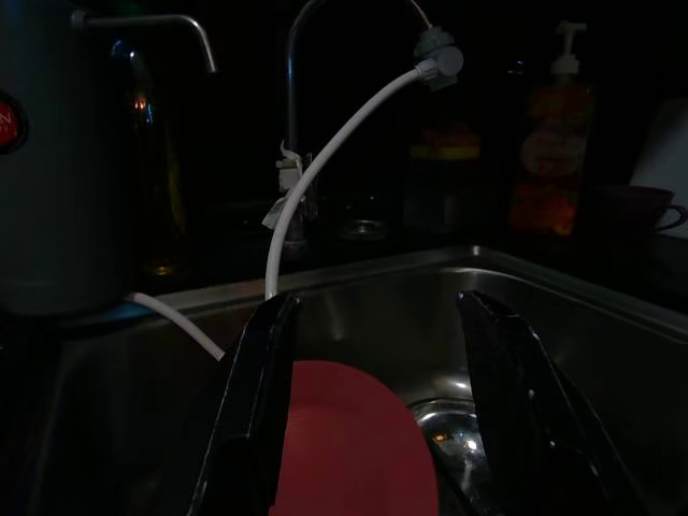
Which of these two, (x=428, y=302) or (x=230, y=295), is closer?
(x=230, y=295)

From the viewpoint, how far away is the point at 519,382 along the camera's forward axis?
7.3 cm

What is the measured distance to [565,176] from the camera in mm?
590

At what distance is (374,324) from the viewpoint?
0.545 metres

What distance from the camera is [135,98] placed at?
1.343 ft

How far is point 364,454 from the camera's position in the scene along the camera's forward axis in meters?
0.370

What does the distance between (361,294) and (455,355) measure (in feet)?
0.542

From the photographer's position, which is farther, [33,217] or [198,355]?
[198,355]

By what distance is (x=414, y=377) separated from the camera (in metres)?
0.576

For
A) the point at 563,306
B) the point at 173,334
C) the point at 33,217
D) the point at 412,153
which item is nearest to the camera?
the point at 33,217

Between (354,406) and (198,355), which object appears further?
(198,355)

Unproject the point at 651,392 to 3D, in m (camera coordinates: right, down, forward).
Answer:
(0.305, 0.135, 0.426)

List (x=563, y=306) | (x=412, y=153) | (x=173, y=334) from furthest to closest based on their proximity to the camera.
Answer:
(x=412, y=153), (x=563, y=306), (x=173, y=334)

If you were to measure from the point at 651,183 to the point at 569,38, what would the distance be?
0.260m

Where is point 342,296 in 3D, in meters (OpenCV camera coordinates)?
(-0.002, 0.047, 0.525)

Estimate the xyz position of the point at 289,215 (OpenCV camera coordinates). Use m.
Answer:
(-0.050, -0.038, 0.402)

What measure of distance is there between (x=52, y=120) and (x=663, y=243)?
0.718m

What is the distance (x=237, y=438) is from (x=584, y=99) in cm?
64.2

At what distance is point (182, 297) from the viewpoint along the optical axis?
0.456m

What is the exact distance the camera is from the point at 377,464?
0.369m

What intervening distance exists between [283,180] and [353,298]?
16.5 cm

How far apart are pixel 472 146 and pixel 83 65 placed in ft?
1.557

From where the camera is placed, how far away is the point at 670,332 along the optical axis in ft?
1.379
